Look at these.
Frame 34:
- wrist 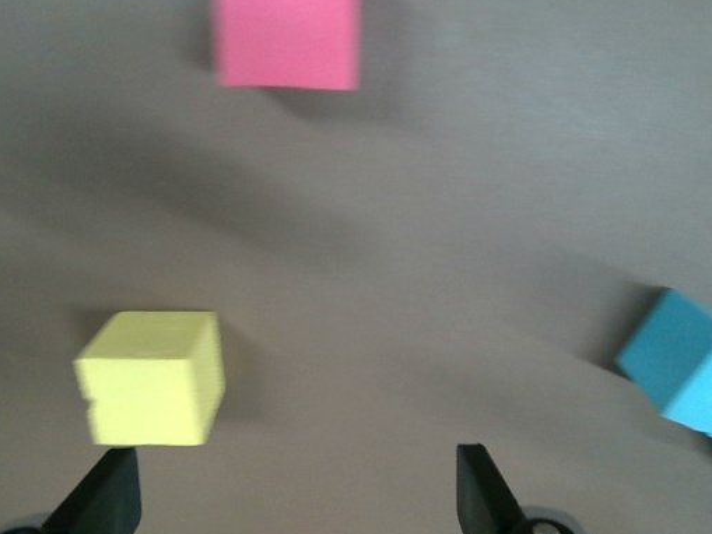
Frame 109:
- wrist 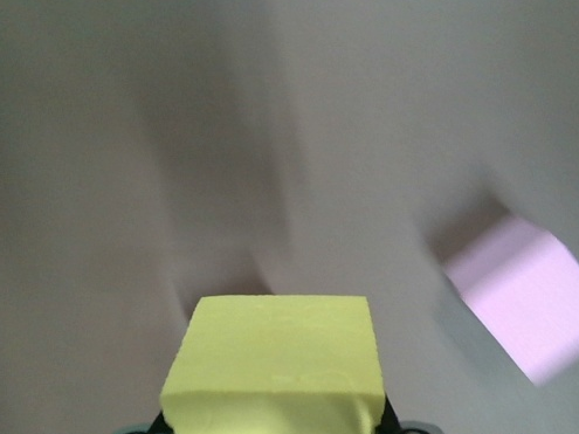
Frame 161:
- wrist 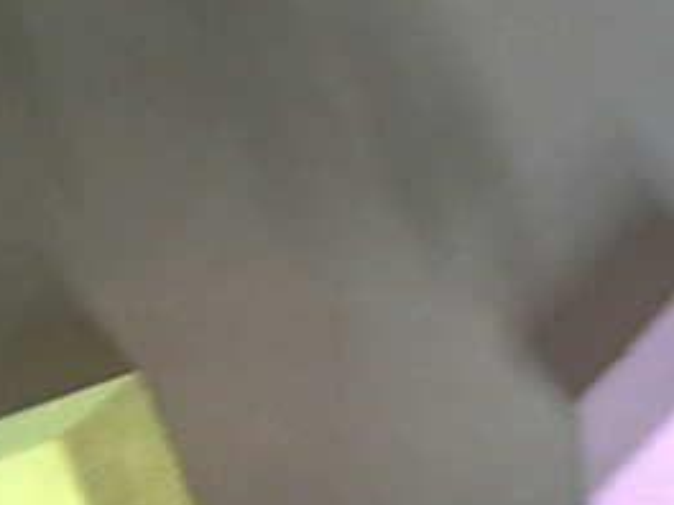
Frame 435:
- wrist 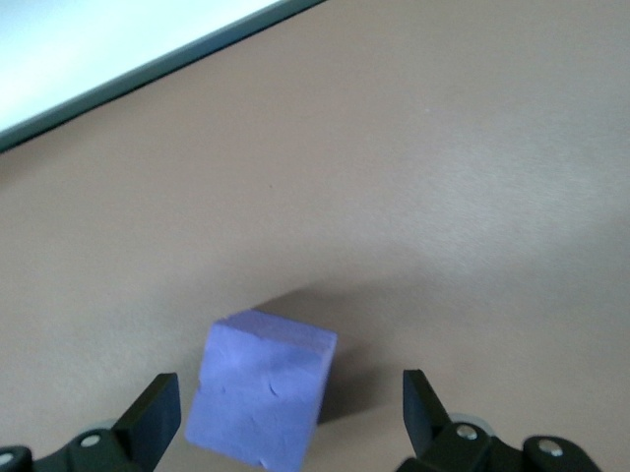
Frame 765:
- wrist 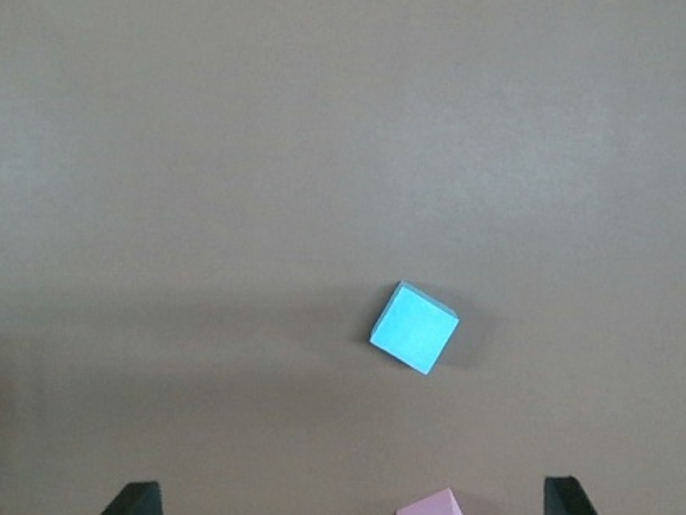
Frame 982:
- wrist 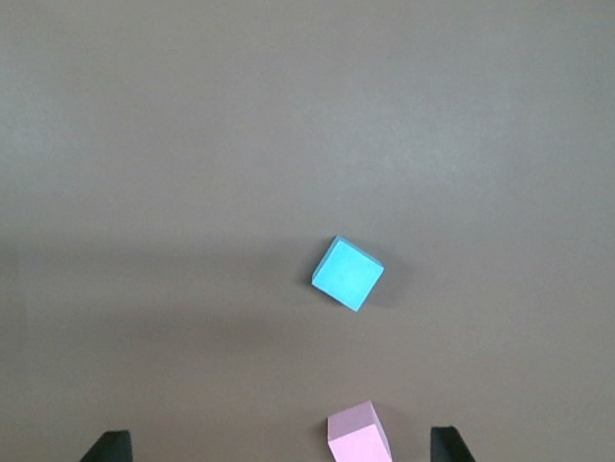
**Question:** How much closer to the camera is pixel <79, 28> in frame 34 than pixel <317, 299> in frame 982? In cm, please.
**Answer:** 34.6

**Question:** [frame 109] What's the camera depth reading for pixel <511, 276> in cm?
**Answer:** 23.7

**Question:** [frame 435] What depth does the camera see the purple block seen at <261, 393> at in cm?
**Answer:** 18.5

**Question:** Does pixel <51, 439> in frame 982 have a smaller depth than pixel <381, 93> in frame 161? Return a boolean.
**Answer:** False

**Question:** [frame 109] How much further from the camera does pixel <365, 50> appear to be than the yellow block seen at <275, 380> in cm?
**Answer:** 17.3

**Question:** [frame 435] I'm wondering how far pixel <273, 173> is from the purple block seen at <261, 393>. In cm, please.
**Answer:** 13.1

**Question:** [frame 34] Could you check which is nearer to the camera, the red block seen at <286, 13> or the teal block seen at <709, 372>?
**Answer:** red block

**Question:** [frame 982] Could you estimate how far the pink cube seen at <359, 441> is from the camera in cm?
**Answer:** 57.5

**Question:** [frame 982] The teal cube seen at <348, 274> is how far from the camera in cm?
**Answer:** 56.4

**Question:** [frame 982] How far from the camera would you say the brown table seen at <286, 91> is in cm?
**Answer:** 60.5

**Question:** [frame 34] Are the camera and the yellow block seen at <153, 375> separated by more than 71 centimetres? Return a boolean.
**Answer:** False

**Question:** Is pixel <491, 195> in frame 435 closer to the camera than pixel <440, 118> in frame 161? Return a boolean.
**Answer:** True

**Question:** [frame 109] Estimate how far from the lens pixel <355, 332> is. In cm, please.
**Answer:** 14.3

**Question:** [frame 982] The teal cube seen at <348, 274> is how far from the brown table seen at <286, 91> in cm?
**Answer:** 22.8

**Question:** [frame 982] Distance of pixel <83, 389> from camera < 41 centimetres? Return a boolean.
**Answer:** False

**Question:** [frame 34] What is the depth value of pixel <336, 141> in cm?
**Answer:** 30.5

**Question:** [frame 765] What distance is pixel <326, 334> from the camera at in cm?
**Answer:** 64.6

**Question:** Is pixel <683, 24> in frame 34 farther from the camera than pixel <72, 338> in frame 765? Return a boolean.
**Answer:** False

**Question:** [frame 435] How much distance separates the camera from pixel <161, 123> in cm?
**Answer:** 25.6

